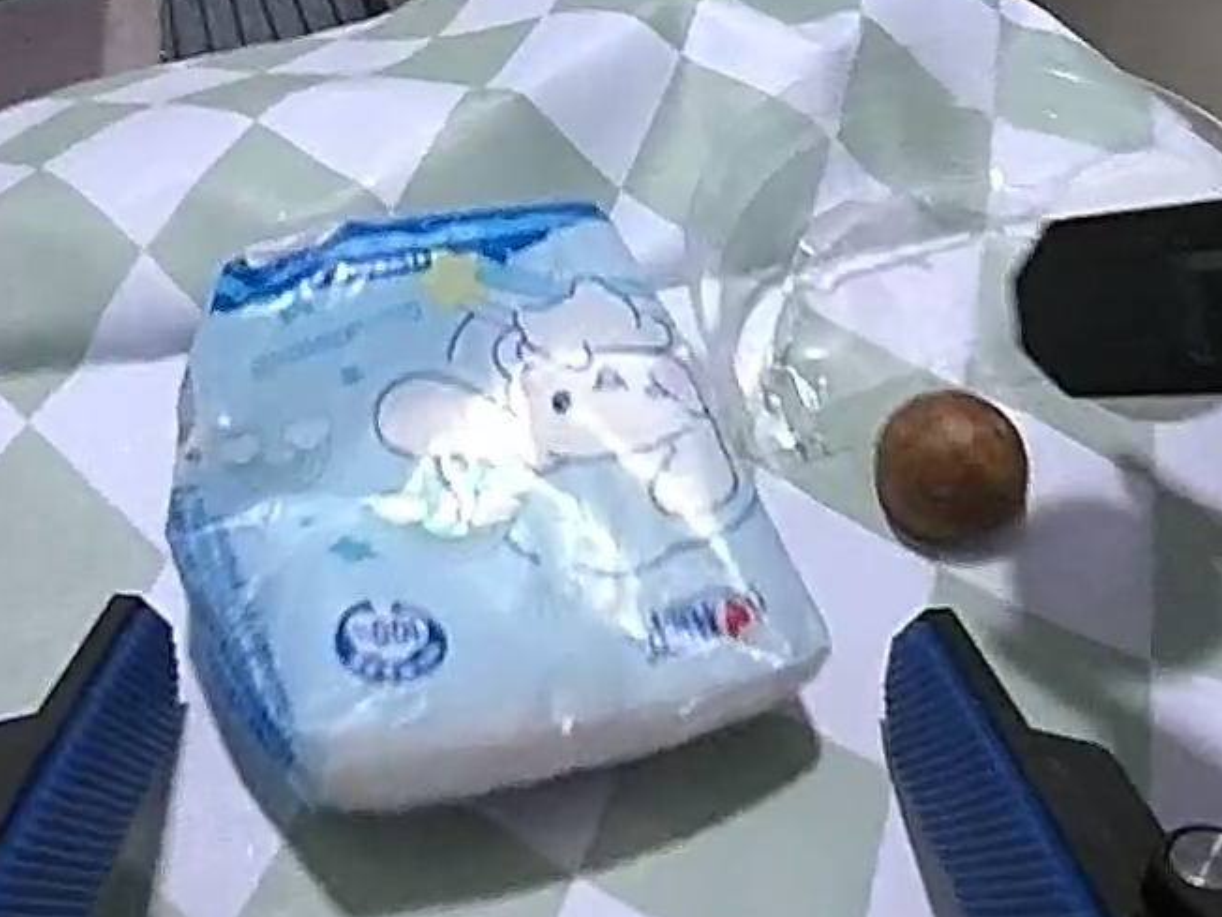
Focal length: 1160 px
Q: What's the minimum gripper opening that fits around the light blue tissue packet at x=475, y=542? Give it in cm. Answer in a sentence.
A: The true width of the light blue tissue packet at x=475, y=542 is 6.3cm.
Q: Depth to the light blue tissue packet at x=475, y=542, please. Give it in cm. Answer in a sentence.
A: Seen from the camera, the light blue tissue packet at x=475, y=542 lies at a depth of 11.8cm.
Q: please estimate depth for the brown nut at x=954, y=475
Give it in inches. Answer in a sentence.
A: In this image, the depth of the brown nut at x=954, y=475 is roughly 5.2in.
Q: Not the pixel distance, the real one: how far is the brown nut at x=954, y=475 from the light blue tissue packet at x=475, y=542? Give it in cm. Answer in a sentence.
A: From the brown nut at x=954, y=475 to the light blue tissue packet at x=475, y=542 it is 6.0cm.
